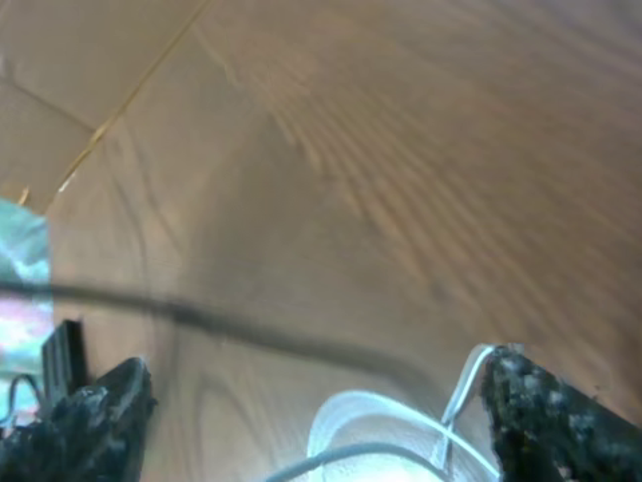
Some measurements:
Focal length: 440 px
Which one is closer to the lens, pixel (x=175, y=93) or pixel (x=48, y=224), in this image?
Pixel (x=175, y=93)
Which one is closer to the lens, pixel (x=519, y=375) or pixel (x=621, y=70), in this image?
Pixel (x=519, y=375)
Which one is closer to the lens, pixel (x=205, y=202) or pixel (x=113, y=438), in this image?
Pixel (x=113, y=438)
